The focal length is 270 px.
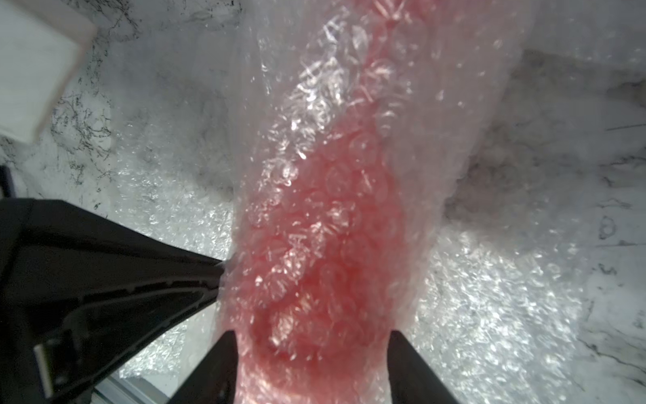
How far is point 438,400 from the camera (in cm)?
6.6

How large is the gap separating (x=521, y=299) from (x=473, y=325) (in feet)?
0.09

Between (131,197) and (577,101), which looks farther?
(131,197)

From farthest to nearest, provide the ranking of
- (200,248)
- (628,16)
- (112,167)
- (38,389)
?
(112,167), (200,248), (628,16), (38,389)

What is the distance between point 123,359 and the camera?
4.69 inches

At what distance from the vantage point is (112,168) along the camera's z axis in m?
0.24

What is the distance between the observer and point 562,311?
146 mm

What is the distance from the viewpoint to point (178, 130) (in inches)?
8.21

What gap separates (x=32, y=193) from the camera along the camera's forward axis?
28.3 cm

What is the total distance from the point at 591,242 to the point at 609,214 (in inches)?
0.58

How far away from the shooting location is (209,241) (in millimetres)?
212

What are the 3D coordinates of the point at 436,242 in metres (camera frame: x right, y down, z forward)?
(0.066, 0.022, 0.160)

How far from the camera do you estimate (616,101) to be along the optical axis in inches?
5.04

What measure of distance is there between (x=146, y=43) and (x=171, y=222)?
0.440 ft

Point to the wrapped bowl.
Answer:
[327,233]

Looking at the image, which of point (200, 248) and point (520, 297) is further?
point (200, 248)

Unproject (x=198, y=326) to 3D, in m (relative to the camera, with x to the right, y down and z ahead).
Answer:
(-0.106, 0.098, 0.228)

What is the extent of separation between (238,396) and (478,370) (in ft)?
0.44
